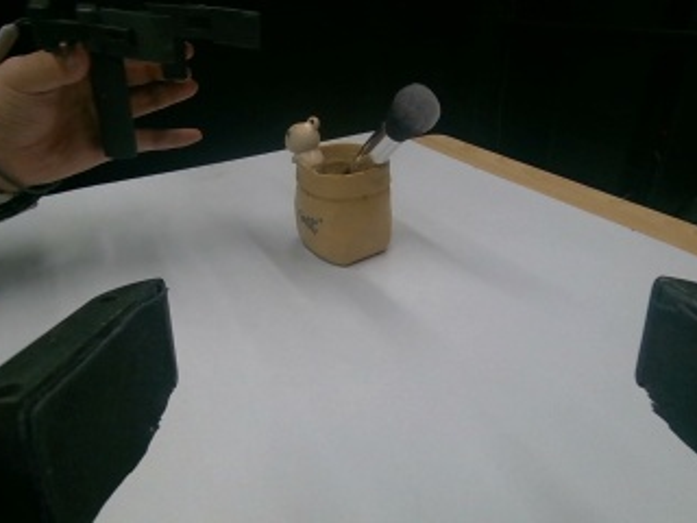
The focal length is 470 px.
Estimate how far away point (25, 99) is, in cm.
29.6
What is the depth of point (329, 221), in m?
0.355
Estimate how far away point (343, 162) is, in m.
0.394
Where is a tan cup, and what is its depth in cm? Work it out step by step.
Position in the image: (340, 199)
Edges: (295, 204), (388, 204)
Size in pixels = 388 − 295 = 93 px
Actual size ≈ 7.4 cm
Distance from the camera = focal length × actual size ÷ size in pixels = 470 × 7.4 ÷ 93 = 37.4 cm
